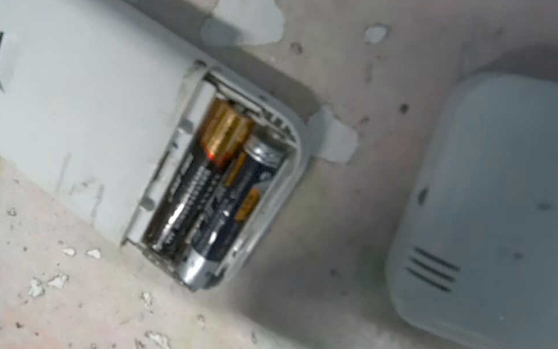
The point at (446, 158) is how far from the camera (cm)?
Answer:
8.9 cm
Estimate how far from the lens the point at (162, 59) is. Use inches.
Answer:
3.4 in
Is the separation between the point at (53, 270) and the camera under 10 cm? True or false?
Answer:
false
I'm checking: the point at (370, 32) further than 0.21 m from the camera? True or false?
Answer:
false
